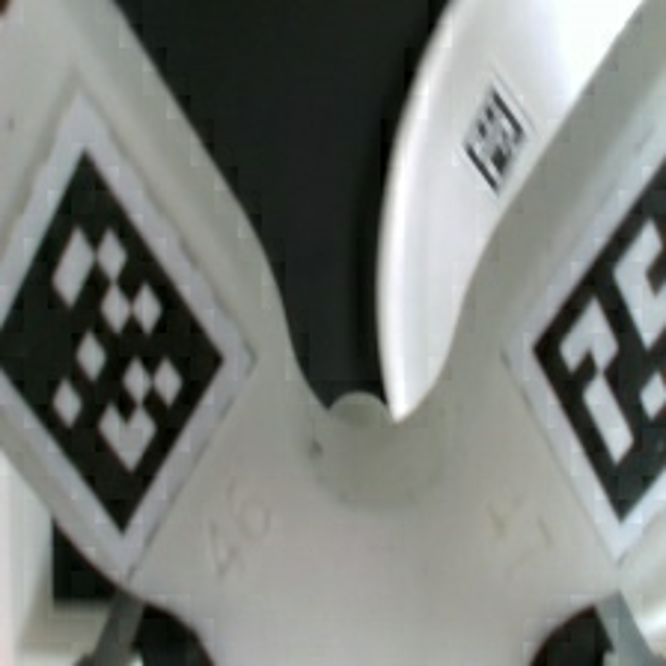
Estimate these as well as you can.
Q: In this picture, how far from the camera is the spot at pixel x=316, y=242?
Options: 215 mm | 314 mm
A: 215 mm
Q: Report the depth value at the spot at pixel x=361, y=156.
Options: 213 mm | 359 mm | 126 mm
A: 213 mm
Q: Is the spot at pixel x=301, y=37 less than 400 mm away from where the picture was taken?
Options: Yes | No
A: Yes
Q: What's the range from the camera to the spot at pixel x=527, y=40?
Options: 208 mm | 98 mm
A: 208 mm
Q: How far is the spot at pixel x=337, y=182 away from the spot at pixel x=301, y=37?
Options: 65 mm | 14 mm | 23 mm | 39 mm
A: 39 mm
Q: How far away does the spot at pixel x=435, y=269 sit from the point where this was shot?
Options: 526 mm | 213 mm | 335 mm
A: 213 mm
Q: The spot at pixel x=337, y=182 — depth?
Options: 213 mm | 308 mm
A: 213 mm
